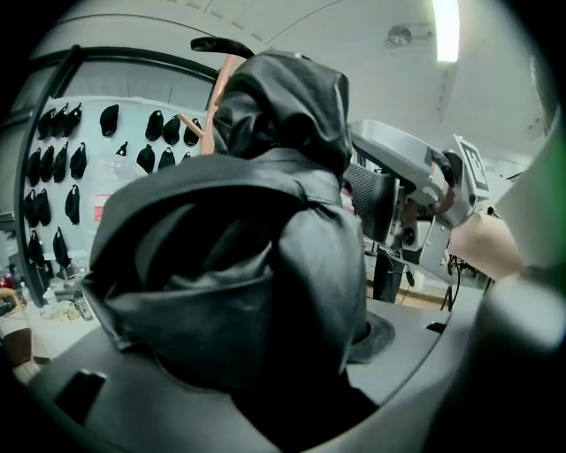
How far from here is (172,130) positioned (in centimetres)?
72.1

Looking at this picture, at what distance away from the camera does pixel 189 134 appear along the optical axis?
2.758ft

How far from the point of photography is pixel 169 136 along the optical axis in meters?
0.733

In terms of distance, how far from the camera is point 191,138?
2.834 feet

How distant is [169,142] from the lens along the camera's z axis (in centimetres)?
75.7

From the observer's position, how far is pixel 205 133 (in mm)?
279

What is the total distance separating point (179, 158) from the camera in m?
0.858
